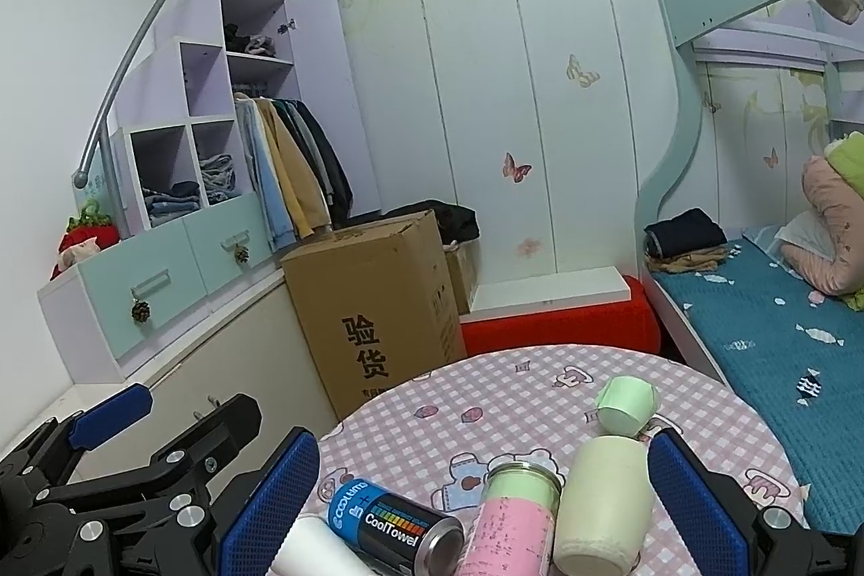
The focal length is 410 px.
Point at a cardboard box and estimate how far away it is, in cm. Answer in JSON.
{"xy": [372, 293], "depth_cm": 117.9}
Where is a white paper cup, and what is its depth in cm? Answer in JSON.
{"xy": [316, 561], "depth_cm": 27.1}
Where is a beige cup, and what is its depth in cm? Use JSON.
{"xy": [608, 498], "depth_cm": 27.6}
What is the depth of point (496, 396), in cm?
54.9
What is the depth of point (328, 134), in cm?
160.2
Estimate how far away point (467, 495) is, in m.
0.393
